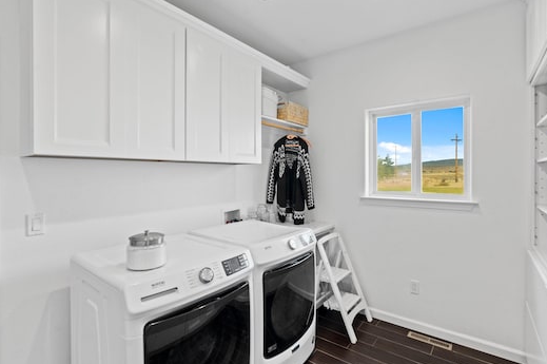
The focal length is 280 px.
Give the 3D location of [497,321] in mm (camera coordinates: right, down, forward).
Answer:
(1697, 1049, 2037)

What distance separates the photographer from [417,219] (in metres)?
2.41

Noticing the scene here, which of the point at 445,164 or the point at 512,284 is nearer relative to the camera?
the point at 512,284

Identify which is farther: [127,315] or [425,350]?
[425,350]

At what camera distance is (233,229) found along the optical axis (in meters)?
2.20

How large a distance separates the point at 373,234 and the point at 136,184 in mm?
2048

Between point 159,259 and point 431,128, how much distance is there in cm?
240

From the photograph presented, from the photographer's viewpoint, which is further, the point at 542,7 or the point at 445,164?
the point at 445,164

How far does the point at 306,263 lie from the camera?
6.67ft

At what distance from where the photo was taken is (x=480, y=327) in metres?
2.11

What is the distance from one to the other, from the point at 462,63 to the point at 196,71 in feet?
6.76

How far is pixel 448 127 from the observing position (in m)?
2.38

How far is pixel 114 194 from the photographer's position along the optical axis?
191 centimetres

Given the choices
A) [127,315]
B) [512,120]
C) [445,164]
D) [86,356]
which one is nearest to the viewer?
[127,315]

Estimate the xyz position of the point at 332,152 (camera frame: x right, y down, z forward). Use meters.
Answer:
(0.62, -0.31, 2.92)

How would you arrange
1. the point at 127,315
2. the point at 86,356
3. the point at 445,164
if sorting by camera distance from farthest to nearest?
the point at 445,164
the point at 86,356
the point at 127,315

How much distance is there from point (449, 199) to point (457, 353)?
118 cm

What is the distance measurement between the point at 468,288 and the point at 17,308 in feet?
9.61

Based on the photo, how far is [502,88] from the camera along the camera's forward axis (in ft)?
6.59

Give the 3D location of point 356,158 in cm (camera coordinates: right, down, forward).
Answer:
(83, -23, 276)

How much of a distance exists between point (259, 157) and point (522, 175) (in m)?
2.02

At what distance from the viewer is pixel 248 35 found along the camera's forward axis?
2.56 meters

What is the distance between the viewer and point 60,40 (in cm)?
143
